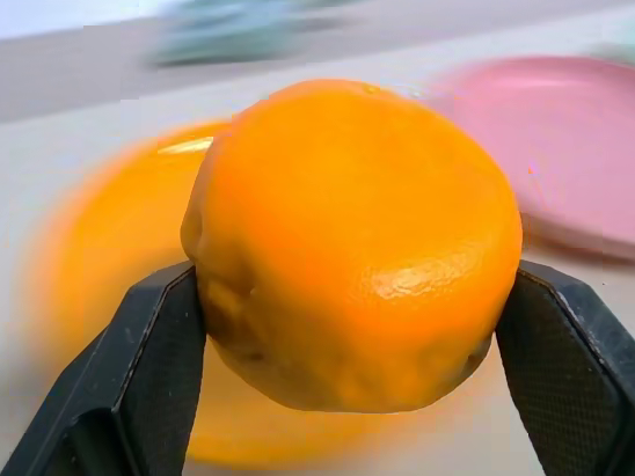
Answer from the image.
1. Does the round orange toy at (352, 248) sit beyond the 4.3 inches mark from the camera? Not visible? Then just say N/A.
no
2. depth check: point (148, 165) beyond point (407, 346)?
yes
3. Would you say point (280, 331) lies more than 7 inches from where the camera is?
no
